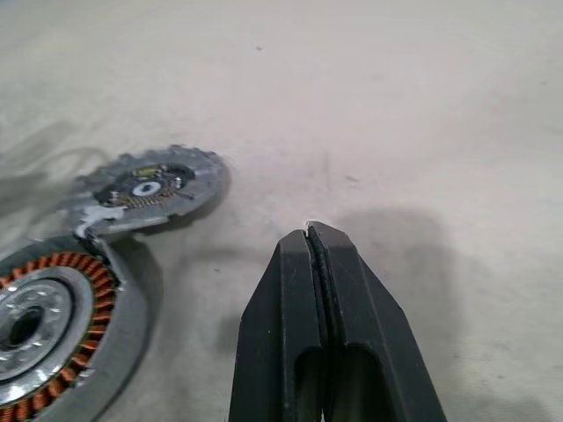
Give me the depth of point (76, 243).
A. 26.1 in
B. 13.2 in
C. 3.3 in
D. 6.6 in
D.
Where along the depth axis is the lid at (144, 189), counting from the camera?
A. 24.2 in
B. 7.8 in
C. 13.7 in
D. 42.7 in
B.
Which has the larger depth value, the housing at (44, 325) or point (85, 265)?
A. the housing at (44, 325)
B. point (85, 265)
B.
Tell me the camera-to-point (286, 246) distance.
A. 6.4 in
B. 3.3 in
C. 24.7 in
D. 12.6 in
B.
